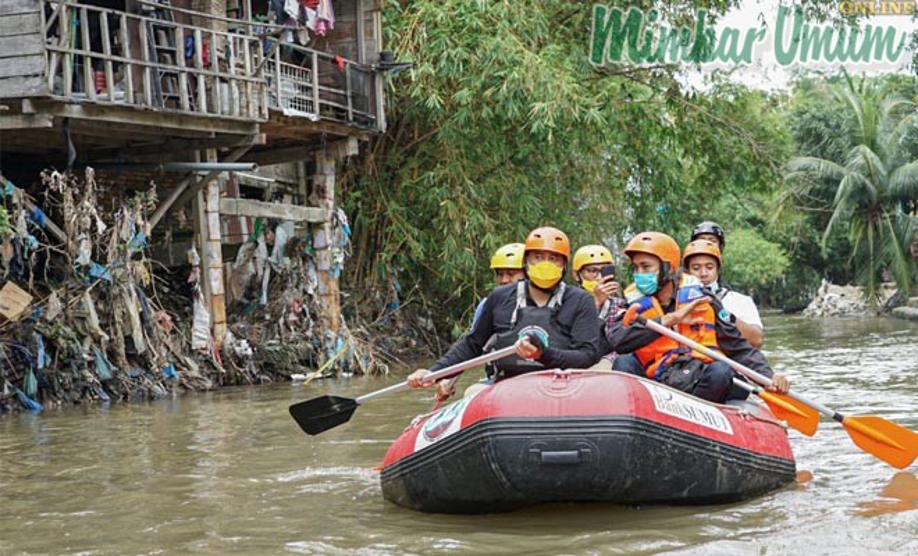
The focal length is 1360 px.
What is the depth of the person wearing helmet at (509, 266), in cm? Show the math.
Endpoints: (507, 243), (507, 284)
True size ≈ 30.2 cm
Size in pixels = 284 - 243 = 41 px
Depth = focal length × true size / size in pixels = 1360 × 30.2 / 41 = 1001.8 cm
